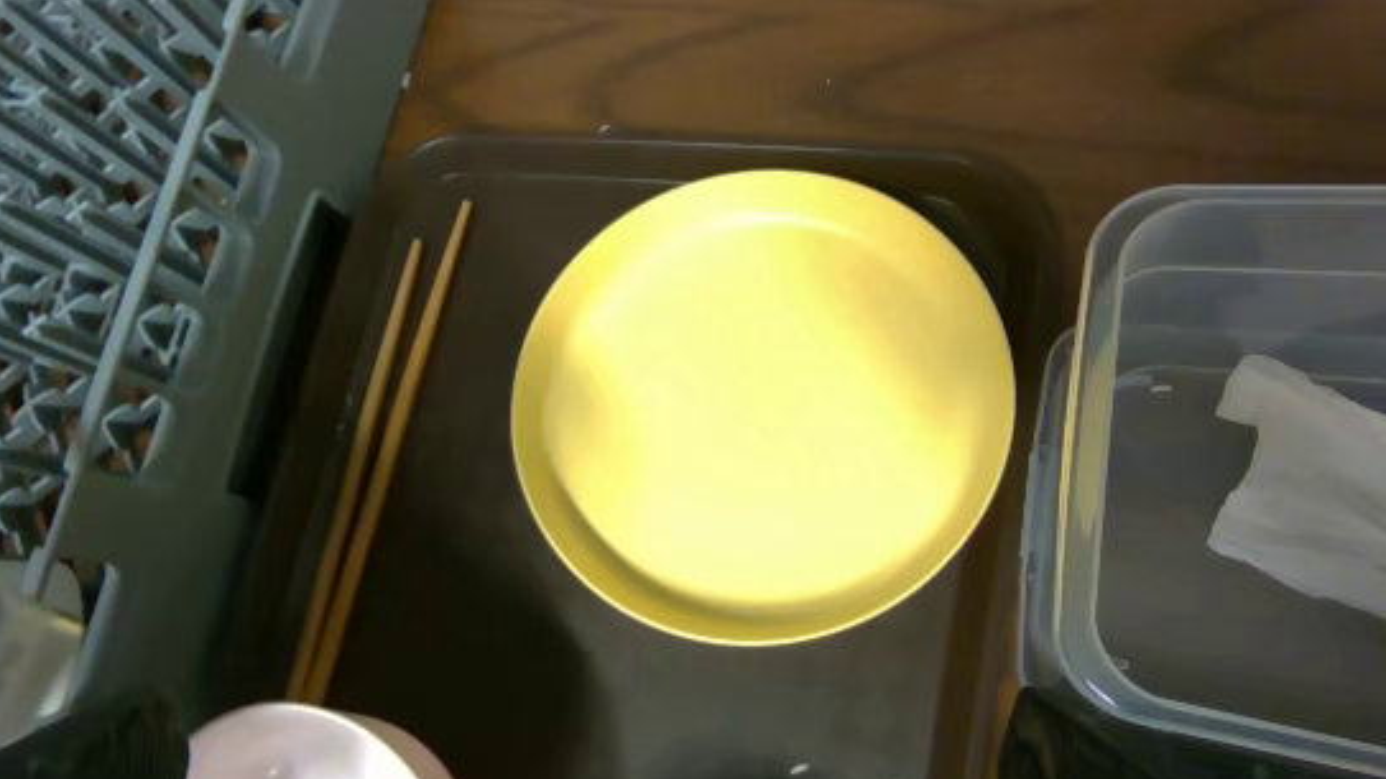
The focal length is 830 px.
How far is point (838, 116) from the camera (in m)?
0.350
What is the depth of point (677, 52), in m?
0.382
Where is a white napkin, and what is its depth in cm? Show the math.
Position in the image: (1313, 517)
Endpoints: (1289, 586), (1348, 401)
Size in the image = √((1348 - 1289)² + (586 - 401)²) = 194 px
Real size ≈ 5.8 cm
Depth = focal length · real size / size in the image = 830 · 5.8 / 194 = 24.8 cm
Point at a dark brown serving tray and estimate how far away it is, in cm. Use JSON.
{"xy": [769, 764], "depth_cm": 29.4}
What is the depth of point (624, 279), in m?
0.351
